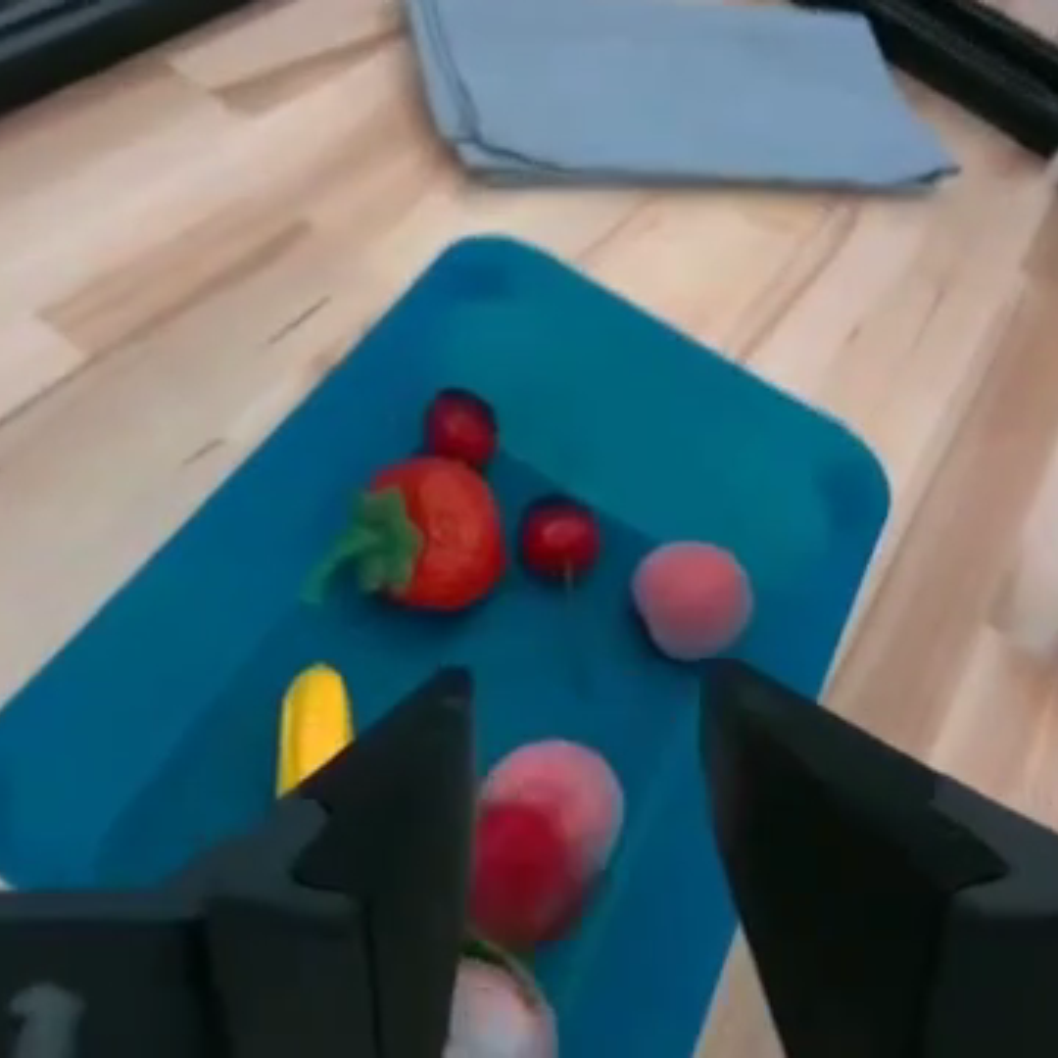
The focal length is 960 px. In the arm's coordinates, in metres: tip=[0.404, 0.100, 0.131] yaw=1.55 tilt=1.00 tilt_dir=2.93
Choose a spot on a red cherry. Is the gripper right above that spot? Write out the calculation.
Red cherry: pixel (556, 524)
Spot straight below the gripper: (383, 955)
Error right in the picture ≈ 0.035 m
Error up in the picture ≈ 0.107 m
Picture right, in the arm's axes = (cos(yaw), sin(yaw)) = (cos(1.55), sin(1.55)) = (0.021, 1.000)
Picture up, in the arm's axes = (-sin(yaw), cos(yaw)) = (-1.000, 0.021)
Move = error right × picture right + error up × picture up = 0.035 × (0.021, 1.000) + 0.107 × (-1.000, 0.021) = (-0.106, 0.037) m
New position = tip + move = (0.404, 0.100) + (-0.106, 0.037) = (0.298, 0.137) m
Length of the move = √((-0.106)² + 0.037²) = 0.112 m
Lined up (within 0.02 m)? 0.112 ≥ 0.02, so no
